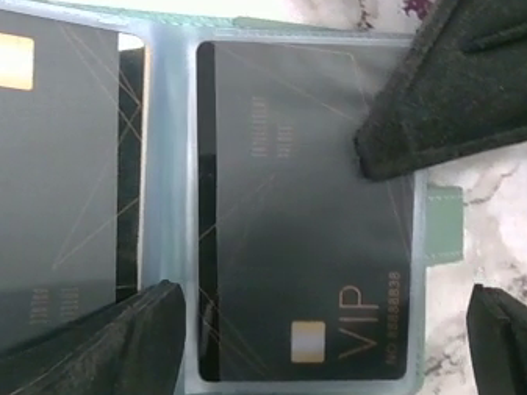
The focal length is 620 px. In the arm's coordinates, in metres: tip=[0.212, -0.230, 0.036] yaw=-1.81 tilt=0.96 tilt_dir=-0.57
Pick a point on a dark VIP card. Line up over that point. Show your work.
Dark VIP card: at (307, 241)
Spot straight below the gripper: (313, 299)
Gap right in the picture: about -0.001 m
Gap up in the picture: about 0.014 m
Picture right, in the arm's axes = (cos(yaw), sin(yaw)) = (cos(-1.81), sin(-1.81)) = (-0.237, -0.972)
Picture up, in the arm's axes = (-sin(yaw), cos(yaw)) = (0.972, -0.237)
Move = gap right * picture right + gap up * picture up = -0.001 * (-0.237, -0.972) + 0.014 * (0.972, -0.237) = (0.014, -0.002) m
Goal = tip + move = (0.212, -0.230) + (0.014, -0.002) = (0.226, -0.232) m
Length of the move = sqrt(0.014^2 + (-0.002)^2) = 0.014 m
Lined up before the move (within 0.02 m)? 0.014 < 0.02, so yes
